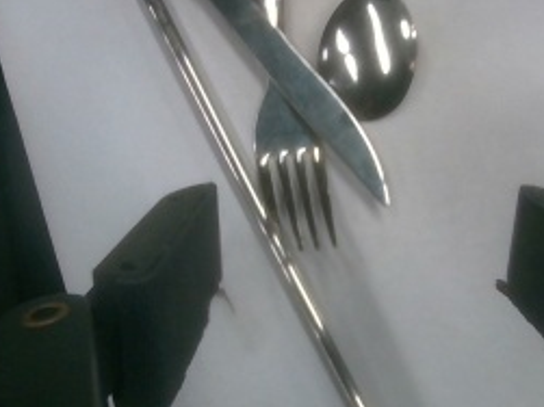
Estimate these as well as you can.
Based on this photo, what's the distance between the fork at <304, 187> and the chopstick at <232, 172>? 2.6 centimeters
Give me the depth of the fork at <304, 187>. 16.6 centimeters
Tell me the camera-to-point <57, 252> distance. 16.5 centimeters
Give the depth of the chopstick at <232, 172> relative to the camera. 17.1 centimeters
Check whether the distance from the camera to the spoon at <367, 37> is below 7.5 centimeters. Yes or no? no
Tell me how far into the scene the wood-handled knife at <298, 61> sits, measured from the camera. 17.4 centimeters
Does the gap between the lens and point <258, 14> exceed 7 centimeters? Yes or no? yes
